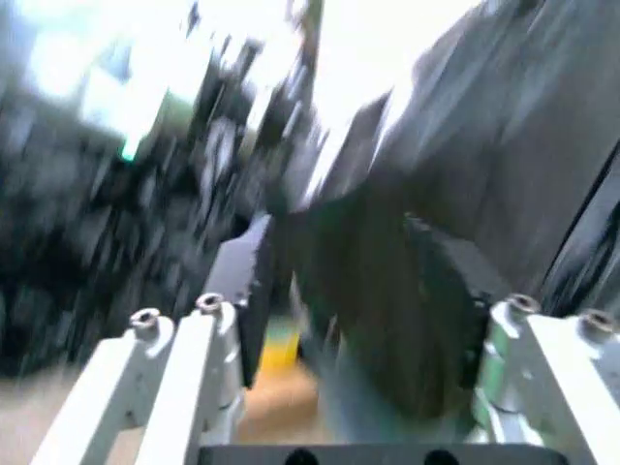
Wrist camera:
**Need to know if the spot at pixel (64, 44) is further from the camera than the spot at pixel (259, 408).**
No

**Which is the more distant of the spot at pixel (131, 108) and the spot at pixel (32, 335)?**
spot at pixel (32, 335)

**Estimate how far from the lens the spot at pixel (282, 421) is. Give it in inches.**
24.5

